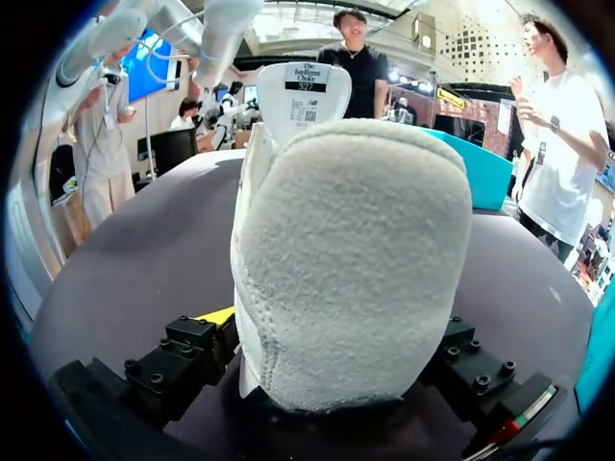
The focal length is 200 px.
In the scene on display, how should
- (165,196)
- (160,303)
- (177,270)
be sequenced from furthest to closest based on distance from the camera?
(165,196), (177,270), (160,303)

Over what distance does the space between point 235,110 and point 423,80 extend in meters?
5.22

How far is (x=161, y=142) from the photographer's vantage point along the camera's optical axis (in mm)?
1048

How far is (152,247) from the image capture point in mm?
179

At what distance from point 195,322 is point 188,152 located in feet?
5.31

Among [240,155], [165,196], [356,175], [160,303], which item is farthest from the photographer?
[240,155]

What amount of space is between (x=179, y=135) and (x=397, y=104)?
15.540 feet

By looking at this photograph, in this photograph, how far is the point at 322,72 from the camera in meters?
0.12

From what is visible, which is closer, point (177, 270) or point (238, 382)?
point (238, 382)

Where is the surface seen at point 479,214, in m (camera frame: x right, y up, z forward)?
(0.348, 0.047, 0.341)

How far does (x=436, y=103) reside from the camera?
4.13 meters

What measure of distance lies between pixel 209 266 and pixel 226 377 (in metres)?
0.11

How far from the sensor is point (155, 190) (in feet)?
1.12

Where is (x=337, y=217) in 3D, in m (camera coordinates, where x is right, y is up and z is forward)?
(0.004, 0.004, 0.044)

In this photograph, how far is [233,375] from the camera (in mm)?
91

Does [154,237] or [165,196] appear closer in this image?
[154,237]

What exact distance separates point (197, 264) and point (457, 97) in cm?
689.2

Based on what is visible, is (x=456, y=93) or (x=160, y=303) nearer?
(x=160, y=303)

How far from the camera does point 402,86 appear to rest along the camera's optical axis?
412.5 centimetres

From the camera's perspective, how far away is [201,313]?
0.12 metres

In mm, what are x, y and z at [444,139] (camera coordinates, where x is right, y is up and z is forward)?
(215, 168, 275)

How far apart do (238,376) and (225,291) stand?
2.86 inches

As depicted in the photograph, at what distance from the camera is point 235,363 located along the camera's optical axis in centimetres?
9.6
